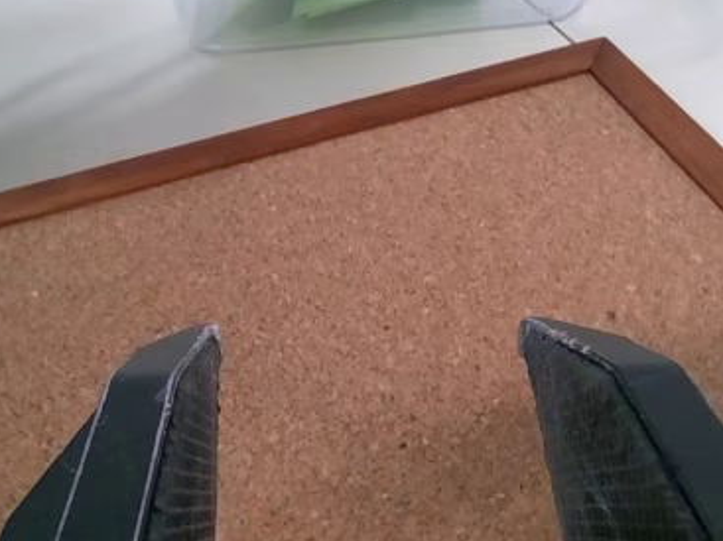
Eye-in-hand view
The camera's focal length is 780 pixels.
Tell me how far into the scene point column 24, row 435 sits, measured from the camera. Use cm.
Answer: It's roughly 22.0 cm from the lens.
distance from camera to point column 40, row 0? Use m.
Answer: It's 0.412 m away.
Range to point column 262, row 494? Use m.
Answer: It's roughly 0.205 m from the lens.
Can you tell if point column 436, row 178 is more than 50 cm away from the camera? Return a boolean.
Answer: false
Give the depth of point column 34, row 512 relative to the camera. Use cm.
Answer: Estimated at 6.2 cm.
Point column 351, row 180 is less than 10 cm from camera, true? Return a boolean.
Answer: false
